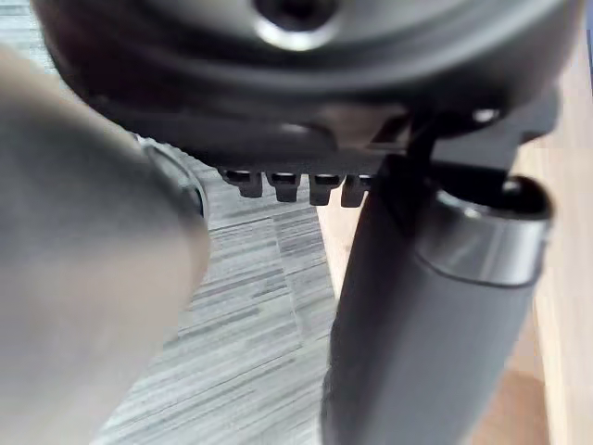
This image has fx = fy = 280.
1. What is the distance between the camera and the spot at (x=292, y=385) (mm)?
667 millimeters
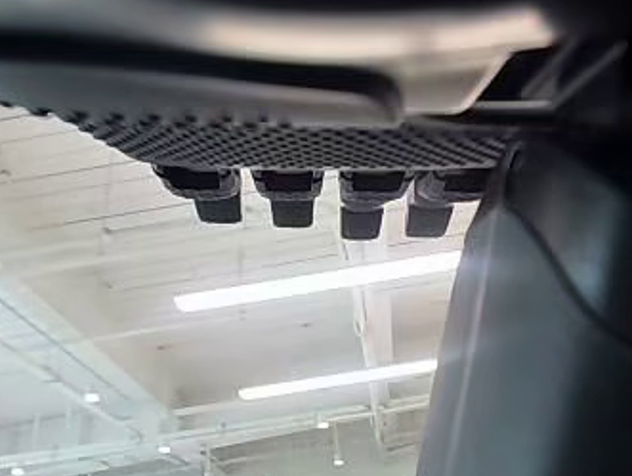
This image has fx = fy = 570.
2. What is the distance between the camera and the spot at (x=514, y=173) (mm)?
60 millimeters
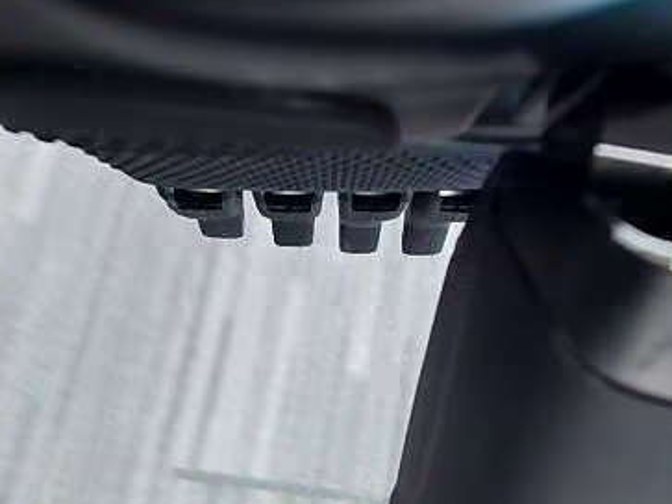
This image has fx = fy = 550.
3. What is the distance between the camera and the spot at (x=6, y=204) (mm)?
580 millimeters
